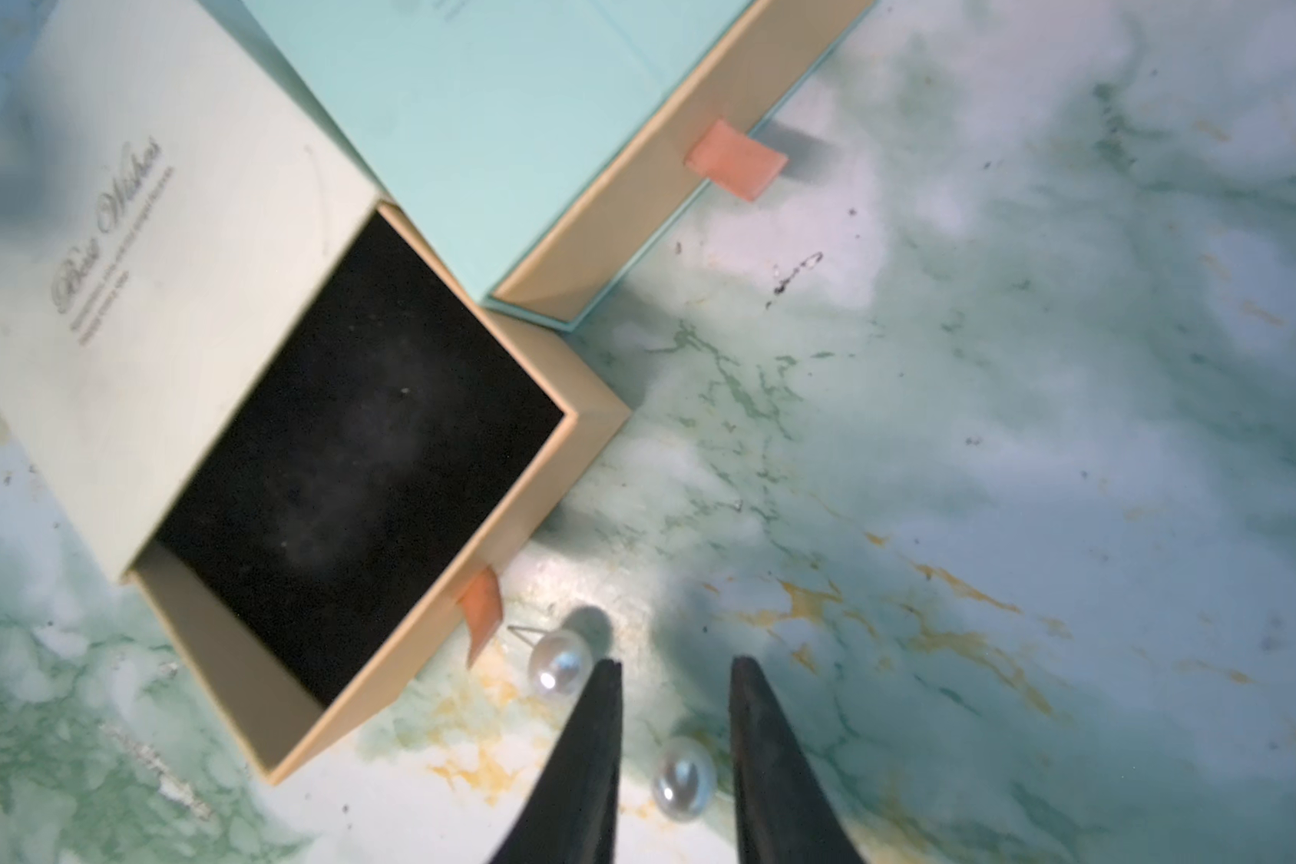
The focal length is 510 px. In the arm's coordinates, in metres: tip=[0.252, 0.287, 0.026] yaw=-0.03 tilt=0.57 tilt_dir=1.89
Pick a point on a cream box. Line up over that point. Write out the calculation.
Cream box: pixel (135, 263)
Where the gripper would land: (678, 655)
Gap right in the image ≈ -0.104 m
Gap up in the image ≈ 0.075 m
Image right, in the arm's axes = (cos(yaw), sin(yaw)) = (cos(-0.03), sin(-0.03)) = (1.000, -0.030)
Image up, in the arm's axes = (-sin(yaw), cos(yaw)) = (0.030, 1.000)
Move = gap right × image right + gap up × image up = -0.104 × (1.000, -0.030) + 0.075 × (0.030, 1.000) = (-0.102, 0.078) m
New position = tip + move = (0.252, 0.287) + (-0.102, 0.078) = (0.150, 0.365) m
Distance to move = √((-0.102)² + 0.078²) = 0.128 m
Already lined up (within 0.02 m)? 0.128 ≥ 0.02, so no
